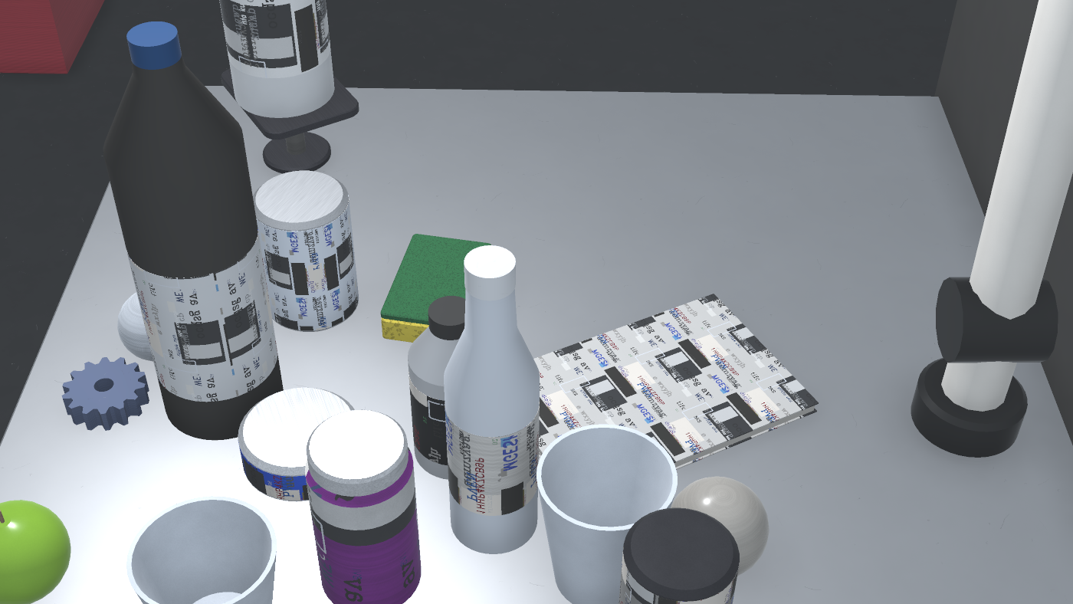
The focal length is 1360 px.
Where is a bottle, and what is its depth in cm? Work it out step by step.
Pixel: (492, 413)
Endpoints: (444, 399), (539, 399)
Apparent size = 539 - 444 = 95 px
Physical size ~ 5.8 cm
Distance = focal length * physical size / apparent size = 1360 * 5.8 / 95 = 83.0 cm
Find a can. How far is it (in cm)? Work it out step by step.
Pixel: (307, 250)
Endpoints: (296, 171), (321, 329)
Apparent size = sqrt((321 - 296)**2 + (329 - 171)**2) = 160 px
Physical size ~ 12.5 cm
Distance = focal length * physical size / apparent size = 1360 * 12.5 / 160 = 106.2 cm
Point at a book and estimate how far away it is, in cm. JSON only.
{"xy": [672, 383], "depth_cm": 103.1}
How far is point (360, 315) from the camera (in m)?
1.100
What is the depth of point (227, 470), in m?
0.974
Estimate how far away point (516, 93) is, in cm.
134.9
